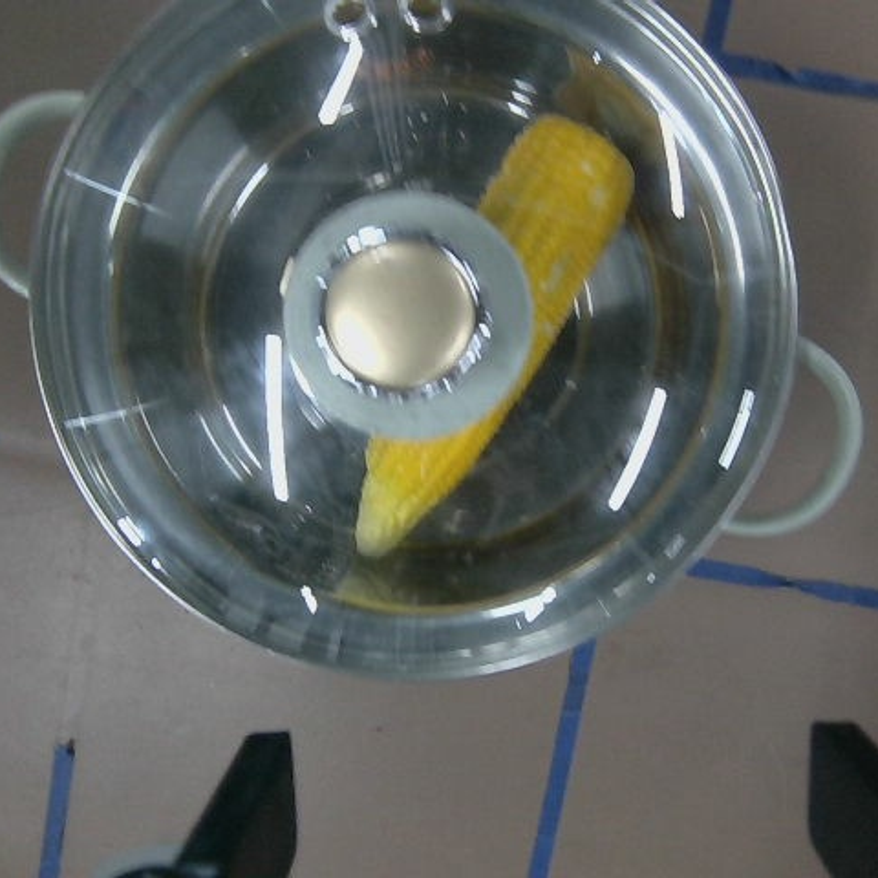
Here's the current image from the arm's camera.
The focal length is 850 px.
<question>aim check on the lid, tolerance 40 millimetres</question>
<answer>no</answer>
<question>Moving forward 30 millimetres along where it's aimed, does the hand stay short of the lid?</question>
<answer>yes</answer>
